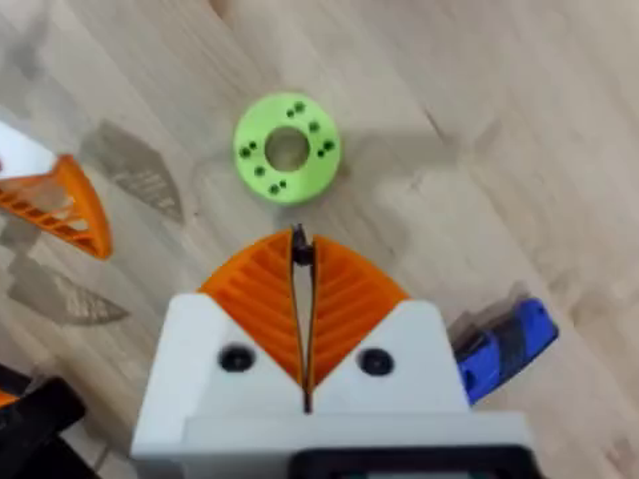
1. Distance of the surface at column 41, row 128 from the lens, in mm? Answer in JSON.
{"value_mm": 402}
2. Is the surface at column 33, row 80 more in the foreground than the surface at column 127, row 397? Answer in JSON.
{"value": true}
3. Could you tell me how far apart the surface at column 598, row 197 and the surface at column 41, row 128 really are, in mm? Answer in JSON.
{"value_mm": 490}
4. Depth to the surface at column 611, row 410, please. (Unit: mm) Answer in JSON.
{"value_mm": 495}
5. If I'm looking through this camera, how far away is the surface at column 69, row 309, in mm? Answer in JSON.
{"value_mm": 438}
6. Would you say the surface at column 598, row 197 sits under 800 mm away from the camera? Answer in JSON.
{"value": true}
